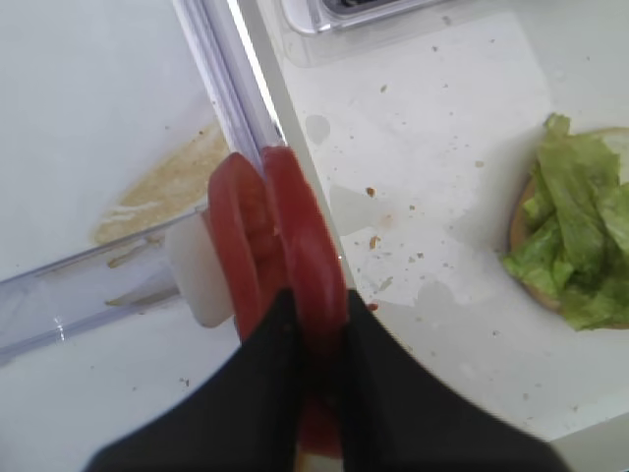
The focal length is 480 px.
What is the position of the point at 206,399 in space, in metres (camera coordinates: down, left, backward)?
(0.027, 0.016, -0.070)

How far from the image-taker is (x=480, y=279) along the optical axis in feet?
0.75

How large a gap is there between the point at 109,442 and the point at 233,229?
142mm

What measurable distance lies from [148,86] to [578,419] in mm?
258

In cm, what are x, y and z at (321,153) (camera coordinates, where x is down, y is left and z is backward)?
(-2.6, -0.3, -21.3)

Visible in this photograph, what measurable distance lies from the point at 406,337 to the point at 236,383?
16.8 cm

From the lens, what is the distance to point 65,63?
20.2 cm

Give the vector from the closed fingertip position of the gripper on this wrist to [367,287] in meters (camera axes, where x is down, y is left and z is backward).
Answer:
(0.007, -0.023, -0.104)

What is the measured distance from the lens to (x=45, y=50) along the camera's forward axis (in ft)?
0.66

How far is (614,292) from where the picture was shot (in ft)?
0.65

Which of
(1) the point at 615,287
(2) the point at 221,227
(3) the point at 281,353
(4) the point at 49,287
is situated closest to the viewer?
(3) the point at 281,353

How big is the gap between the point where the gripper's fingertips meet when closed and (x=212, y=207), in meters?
0.07

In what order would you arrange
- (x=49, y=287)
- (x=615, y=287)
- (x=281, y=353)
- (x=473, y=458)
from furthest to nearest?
(x=49, y=287)
(x=615, y=287)
(x=281, y=353)
(x=473, y=458)

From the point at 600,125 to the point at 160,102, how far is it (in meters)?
0.20

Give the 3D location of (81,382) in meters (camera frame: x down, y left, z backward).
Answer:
(0.078, 0.109, -0.226)

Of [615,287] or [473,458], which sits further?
[615,287]

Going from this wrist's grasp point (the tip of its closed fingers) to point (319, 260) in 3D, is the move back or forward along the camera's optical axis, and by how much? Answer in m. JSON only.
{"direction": "back", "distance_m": 0.020}

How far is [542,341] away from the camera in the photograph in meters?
0.23

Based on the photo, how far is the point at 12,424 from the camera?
227mm

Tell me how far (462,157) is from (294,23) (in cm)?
9.4

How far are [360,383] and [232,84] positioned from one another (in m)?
0.16

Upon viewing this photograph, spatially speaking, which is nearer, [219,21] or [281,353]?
[281,353]

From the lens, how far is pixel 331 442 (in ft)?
0.36

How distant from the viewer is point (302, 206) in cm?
10.7

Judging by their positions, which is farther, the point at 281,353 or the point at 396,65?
the point at 396,65

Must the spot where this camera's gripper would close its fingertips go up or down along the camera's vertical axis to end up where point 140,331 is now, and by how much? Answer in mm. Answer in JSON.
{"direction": "down", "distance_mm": 27}

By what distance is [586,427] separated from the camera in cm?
24.3
